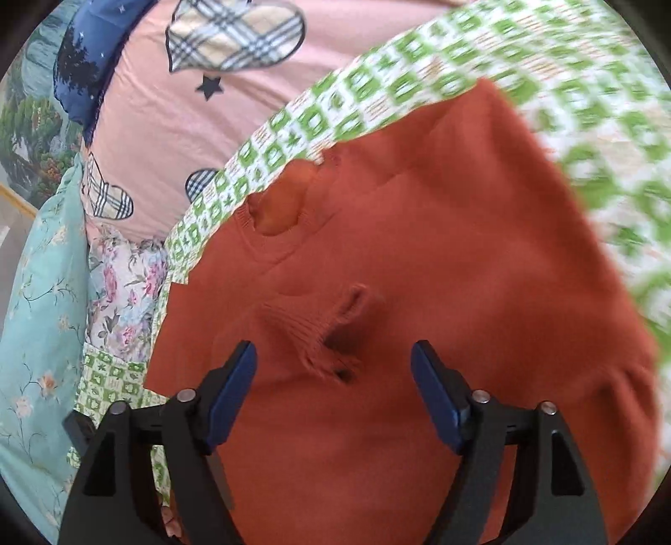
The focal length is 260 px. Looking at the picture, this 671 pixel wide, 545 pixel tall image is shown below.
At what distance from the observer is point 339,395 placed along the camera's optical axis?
0.158 metres

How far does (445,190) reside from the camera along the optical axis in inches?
6.22

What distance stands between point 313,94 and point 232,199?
0.725 ft

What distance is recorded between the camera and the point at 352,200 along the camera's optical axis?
21.5 centimetres

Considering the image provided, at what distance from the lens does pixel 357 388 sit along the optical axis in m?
0.152

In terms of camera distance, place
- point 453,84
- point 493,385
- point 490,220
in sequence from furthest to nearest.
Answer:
point 453,84
point 490,220
point 493,385

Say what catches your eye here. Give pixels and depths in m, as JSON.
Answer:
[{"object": "rust-orange sweater", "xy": [420, 273], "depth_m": 0.155}, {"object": "green-checked sheet", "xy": [378, 84], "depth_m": 0.242}]

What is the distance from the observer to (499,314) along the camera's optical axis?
114mm

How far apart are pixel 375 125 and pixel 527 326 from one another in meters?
0.238

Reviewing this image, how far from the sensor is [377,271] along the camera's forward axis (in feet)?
0.585

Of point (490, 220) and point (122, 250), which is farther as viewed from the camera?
point (122, 250)

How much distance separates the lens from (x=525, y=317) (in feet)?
0.339

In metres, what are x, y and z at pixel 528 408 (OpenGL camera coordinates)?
(0.094, -0.063, -0.084)

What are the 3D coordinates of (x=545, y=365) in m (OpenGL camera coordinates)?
(0.101, -0.043, -0.086)

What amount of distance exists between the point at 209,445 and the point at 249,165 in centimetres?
39.9

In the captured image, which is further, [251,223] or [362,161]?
[251,223]

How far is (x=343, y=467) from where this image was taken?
136 mm

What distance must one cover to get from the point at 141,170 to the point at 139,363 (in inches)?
19.61
